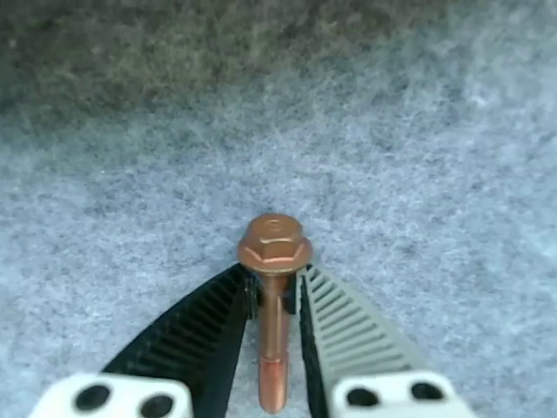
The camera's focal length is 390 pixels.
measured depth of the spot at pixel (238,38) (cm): 9.0
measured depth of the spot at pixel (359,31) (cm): 8.9
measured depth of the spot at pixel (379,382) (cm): 7.6
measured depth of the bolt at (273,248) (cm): 10.4
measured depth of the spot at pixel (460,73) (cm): 9.2
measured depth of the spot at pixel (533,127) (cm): 9.7
